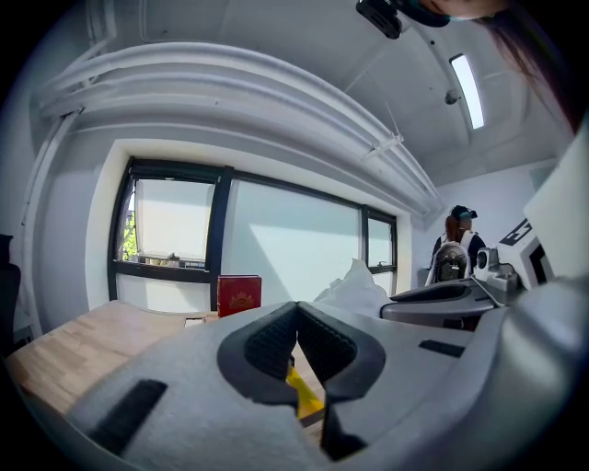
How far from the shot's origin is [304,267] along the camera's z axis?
4.547 feet

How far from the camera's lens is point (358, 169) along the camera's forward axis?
133.8 cm

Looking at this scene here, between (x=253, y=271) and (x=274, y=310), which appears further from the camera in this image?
(x=253, y=271)

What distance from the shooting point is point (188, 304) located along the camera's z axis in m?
0.894

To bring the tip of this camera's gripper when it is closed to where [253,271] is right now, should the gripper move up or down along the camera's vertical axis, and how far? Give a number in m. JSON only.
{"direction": "down", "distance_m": 0.278}

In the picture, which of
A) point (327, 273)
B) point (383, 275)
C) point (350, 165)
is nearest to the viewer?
point (350, 165)

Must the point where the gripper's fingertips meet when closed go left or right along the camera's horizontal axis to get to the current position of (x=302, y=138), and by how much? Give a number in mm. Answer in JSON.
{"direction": "right", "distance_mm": 47}

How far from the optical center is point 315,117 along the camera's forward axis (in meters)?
0.774

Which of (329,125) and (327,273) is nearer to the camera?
(329,125)

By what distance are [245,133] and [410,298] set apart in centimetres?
122.8

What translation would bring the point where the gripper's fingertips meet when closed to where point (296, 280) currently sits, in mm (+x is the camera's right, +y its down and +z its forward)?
(4, 405, 1235)

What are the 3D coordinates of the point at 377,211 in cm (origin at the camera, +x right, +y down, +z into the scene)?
(123.5, -34.9, 189.9)

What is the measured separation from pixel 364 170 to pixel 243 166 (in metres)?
1.235

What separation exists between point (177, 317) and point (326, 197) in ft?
5.316

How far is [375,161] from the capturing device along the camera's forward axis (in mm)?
1159

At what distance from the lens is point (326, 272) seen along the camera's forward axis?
1497mm

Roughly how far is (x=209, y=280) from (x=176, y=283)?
30.4cm

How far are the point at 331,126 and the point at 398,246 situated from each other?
84.92 inches

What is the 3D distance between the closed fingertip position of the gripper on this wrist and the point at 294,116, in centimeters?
106.9

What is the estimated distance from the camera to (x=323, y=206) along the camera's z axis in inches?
60.57

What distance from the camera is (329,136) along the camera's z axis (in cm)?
92.8

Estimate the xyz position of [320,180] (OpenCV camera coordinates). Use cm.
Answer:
(23.4, -50.0, 123.5)

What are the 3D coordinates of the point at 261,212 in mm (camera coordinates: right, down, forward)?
(-309, -196, 1241)

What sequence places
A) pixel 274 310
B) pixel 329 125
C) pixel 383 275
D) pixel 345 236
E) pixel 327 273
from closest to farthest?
1. pixel 274 310
2. pixel 329 125
3. pixel 327 273
4. pixel 345 236
5. pixel 383 275

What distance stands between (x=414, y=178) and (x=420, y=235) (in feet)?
4.592

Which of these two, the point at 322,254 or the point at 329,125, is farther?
the point at 322,254

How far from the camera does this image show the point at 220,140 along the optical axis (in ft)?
2.612
